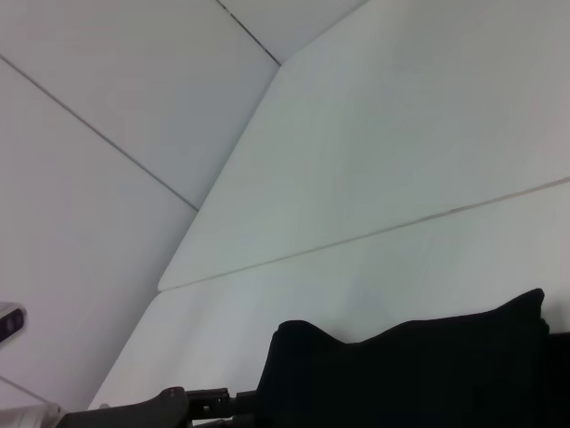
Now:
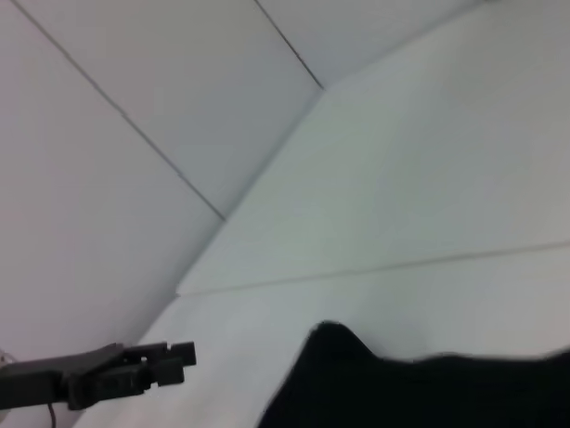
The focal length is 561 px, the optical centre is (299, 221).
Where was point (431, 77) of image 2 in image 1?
[384, 43]
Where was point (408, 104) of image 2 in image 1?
[365, 73]
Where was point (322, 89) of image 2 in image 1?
[279, 66]
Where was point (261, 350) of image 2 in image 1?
[246, 337]
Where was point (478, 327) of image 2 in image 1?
[449, 289]
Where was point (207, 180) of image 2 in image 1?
[175, 172]
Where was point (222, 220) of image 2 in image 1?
[195, 211]
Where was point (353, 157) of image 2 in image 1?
[316, 133]
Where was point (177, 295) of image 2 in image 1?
[159, 291]
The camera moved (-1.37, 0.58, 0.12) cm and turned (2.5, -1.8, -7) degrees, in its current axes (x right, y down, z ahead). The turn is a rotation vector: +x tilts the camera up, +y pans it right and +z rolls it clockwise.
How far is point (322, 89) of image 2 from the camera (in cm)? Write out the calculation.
Match in image 1: (279, 66)
Lens distortion: small
Without the rotation = (279, 66) rotated by (-2.5, 1.8, 7) degrees = (314, 92)
Shift in x = 314 - 322 = -8 px, too small to triangulate
Depth ≈ 117.3 cm
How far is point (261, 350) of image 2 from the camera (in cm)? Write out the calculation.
Match in image 1: (246, 337)
Lens distortion: small
Without the rotation = (246, 337) rotated by (-2.5, 1.8, 7) degrees = (248, 356)
Shift in x = 248 - 261 = -13 px
Pixels from centre = 248 - 299 = -51 px
Depth = (focal length * move right - pixels from centre * move ahead) / shift = (561 * (-1.37) - (-51) * 0.12) / (-13) = (-768.57 - (-6.12)) / (-13) = -762.45 / (-13) = 58.7 cm
